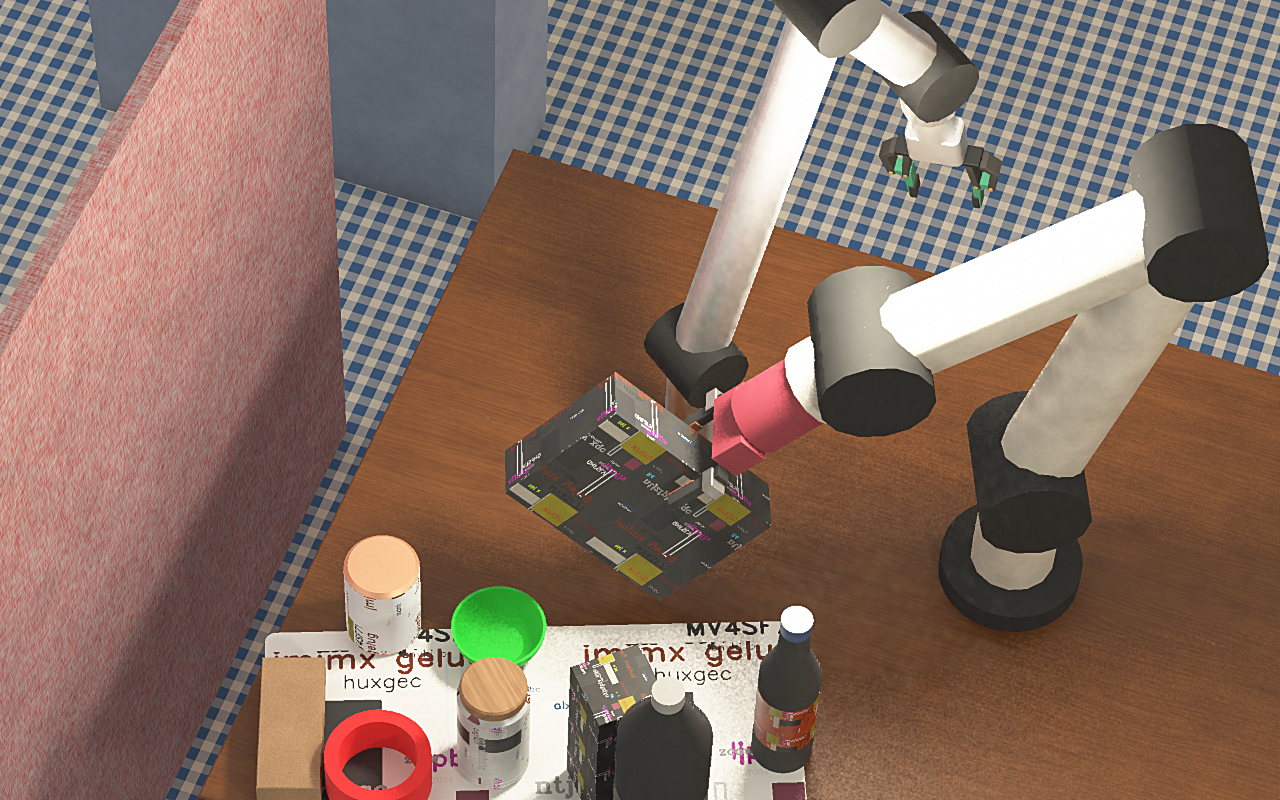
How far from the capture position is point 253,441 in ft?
14.45

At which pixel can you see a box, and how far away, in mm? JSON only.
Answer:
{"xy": [291, 729], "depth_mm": 3752}

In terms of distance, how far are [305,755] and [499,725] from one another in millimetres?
207

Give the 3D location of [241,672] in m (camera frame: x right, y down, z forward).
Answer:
(-0.472, 0.323, 4.596)

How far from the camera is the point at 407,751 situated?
376.6 cm

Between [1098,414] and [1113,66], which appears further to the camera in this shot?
[1113,66]

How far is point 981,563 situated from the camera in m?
3.87

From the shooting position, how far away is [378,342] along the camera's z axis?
4.89 m

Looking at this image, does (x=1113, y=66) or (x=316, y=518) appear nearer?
(x=316, y=518)

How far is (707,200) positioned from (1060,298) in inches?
62.55

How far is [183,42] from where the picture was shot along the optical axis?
373.5 cm

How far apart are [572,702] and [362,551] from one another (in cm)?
27.8

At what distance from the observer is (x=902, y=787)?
3776 millimetres

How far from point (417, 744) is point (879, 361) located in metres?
0.60

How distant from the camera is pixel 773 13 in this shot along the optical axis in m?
5.23

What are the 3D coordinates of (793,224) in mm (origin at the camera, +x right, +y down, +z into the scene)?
(198, -227, 5020)

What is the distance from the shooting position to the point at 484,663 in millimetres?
3677

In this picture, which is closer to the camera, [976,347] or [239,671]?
[976,347]
